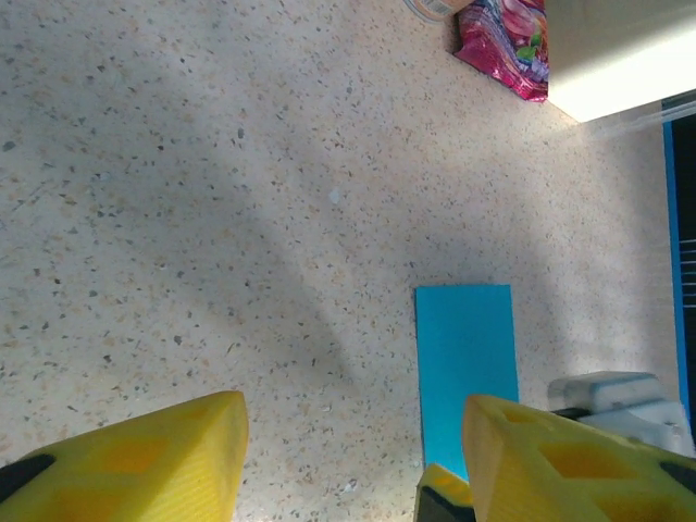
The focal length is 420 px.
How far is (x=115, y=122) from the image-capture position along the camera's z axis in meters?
0.178

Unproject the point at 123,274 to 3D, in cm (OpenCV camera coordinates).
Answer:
(-9.3, 0.6, 17.4)

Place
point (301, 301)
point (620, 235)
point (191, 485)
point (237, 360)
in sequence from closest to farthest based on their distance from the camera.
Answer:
point (191, 485)
point (237, 360)
point (301, 301)
point (620, 235)

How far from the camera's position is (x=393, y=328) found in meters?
0.266

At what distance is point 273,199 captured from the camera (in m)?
0.222

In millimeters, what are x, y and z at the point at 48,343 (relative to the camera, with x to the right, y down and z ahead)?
(-112, 31, 156)

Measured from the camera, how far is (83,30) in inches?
6.85

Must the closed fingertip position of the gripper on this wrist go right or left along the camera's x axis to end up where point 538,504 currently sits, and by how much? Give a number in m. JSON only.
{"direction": "right", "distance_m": 0.025}

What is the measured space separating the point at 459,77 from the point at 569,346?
0.274m

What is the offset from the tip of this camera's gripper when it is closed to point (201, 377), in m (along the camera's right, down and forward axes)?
(-0.067, 0.019, 0.097)

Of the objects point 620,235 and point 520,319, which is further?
point 620,235

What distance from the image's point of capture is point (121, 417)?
0.552 feet

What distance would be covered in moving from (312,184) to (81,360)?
0.140 m

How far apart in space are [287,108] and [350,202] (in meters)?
0.065

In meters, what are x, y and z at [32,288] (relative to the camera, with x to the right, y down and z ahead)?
(-0.117, 0.010, 0.155)

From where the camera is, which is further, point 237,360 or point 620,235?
point 620,235

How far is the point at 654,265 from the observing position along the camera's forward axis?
1.969 feet

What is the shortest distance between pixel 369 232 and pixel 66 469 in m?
0.214

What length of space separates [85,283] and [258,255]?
0.077 m

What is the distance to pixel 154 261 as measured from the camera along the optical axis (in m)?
0.183

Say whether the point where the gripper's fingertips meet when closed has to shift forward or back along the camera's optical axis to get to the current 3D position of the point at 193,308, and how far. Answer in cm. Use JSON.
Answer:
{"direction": "forward", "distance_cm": 9.8}

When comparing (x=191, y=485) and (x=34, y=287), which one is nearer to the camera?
(x=191, y=485)

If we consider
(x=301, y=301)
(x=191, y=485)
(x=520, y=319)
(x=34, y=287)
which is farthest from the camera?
(x=520, y=319)

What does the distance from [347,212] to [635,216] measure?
0.507m

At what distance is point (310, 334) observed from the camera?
0.228 m

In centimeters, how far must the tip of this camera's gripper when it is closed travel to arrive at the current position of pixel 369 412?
16.4

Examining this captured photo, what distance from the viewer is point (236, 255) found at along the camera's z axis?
20.7 cm
